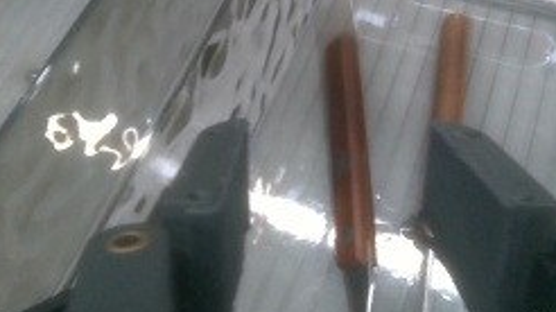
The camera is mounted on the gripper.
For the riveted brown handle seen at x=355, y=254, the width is 0.6 inches.
